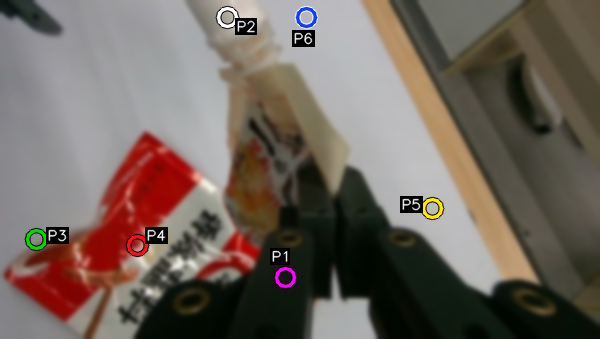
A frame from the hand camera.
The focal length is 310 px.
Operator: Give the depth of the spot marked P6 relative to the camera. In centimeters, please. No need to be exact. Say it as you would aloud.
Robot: Forty-three centimetres
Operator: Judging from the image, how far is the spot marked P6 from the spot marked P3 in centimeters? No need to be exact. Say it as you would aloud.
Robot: Forty centimetres
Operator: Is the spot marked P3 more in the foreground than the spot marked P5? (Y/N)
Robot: Y
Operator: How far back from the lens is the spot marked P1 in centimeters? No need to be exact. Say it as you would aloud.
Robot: Six centimetres
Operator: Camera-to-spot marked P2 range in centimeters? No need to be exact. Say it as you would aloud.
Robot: Eight centimetres
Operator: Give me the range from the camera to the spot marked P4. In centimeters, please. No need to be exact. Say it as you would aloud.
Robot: Twenty-five centimetres
